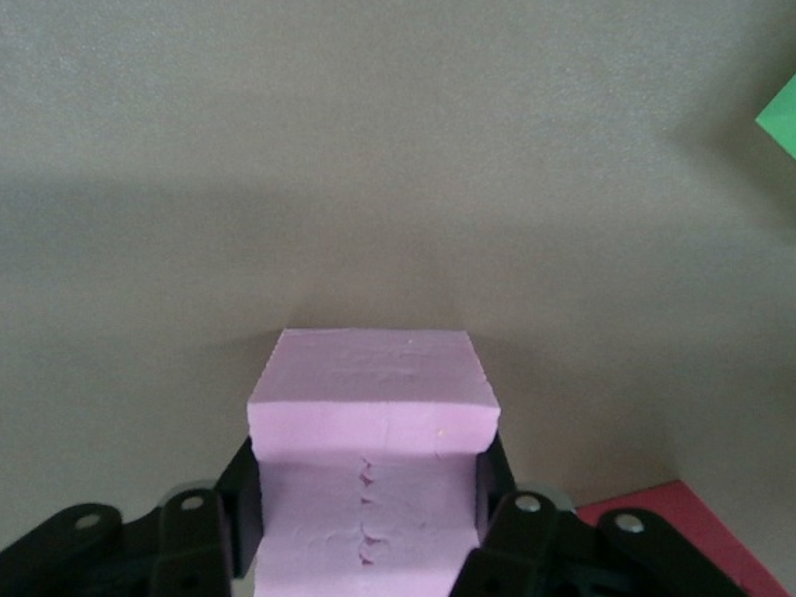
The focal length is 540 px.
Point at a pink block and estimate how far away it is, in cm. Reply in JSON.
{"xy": [370, 422], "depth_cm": 13.3}
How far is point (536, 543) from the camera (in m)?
0.100
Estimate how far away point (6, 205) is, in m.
0.170
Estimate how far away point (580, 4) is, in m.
0.169
